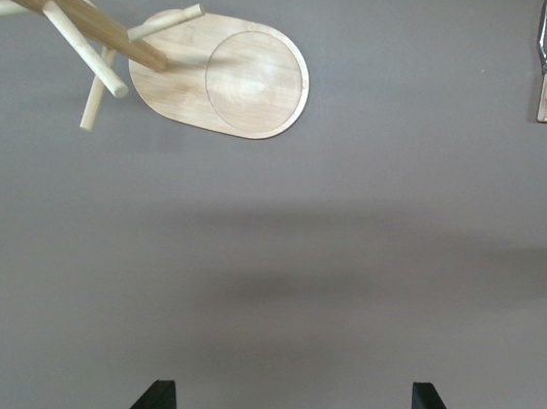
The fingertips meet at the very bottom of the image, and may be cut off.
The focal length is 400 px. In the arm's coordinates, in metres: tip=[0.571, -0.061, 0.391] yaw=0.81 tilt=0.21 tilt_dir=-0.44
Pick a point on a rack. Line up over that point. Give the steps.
Rack: at (220, 80)
Spot straight below the gripper: (293, 203)
Offset right in the image: about -0.084 m
Offset up in the image: about 0.158 m
Image right, in the arm's axes = (cos(yaw), sin(yaw)) = (cos(0.81), sin(0.81)) = (0.689, 0.724)
Image up, in the arm's axes = (-sin(yaw), cos(yaw)) = (-0.724, 0.689)
Move = offset right * image right + offset up * image up = -0.084 * (0.689, 0.724) + 0.158 * (-0.724, 0.689) = (-0.172, 0.048) m
Goal = tip + move = (0.571, -0.061) + (-0.172, 0.048) = (0.399, -0.013) m
Distance to move = sqrt((-0.172)^2 + 0.048^2) = 0.179 m
Already lined up (within 0.02 m)? 0.179 >= 0.02, so no
